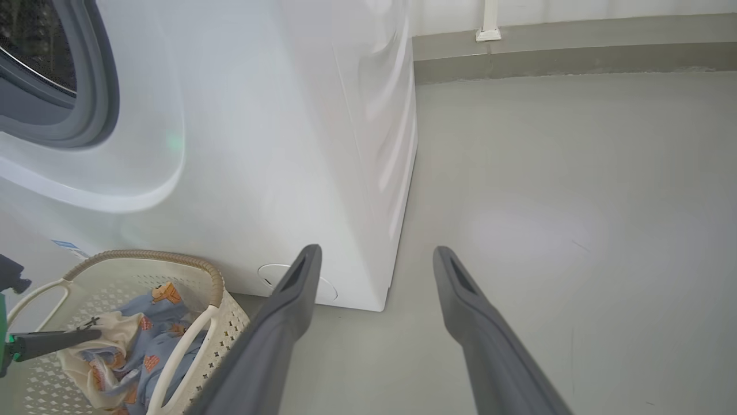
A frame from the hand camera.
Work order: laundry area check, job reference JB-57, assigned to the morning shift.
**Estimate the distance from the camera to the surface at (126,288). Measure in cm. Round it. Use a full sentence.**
The distance from the camera to the surface at (126,288) is 43 cm.

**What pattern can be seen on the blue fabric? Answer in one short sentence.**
It has orange-brown printed figures scattered on it.

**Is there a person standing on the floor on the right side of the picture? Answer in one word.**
No

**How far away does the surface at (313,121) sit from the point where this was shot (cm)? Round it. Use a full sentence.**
The camera sees the surface at (313,121) at a depth of 18 cm.

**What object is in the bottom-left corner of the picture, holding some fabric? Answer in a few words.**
A laundry basket

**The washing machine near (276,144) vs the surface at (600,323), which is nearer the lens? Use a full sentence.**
The washing machine near (276,144) and the surface at (600,323) differ in depth, and the closer of them is the washing machine near (276,144).

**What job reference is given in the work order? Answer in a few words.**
JB-57

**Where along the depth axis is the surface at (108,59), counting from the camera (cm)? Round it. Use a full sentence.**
The camera sees the surface at (108,59) at a depth of 20 cm.

